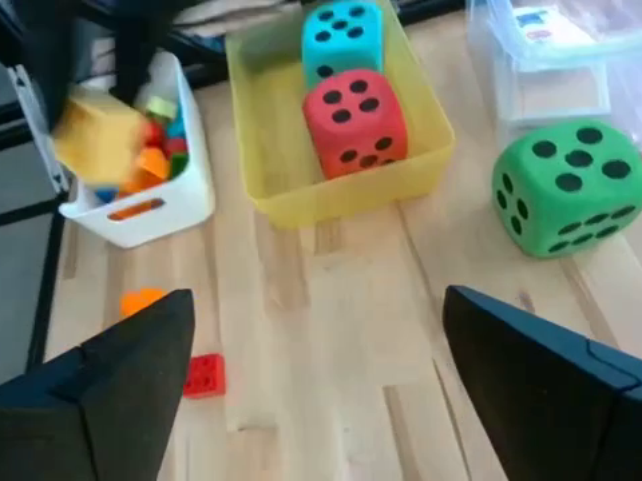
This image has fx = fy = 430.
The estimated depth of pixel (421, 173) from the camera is 39 cm.
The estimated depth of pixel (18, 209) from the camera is 172 cm.
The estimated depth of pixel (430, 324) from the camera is 37 cm.
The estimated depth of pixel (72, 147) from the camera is 17 cm.
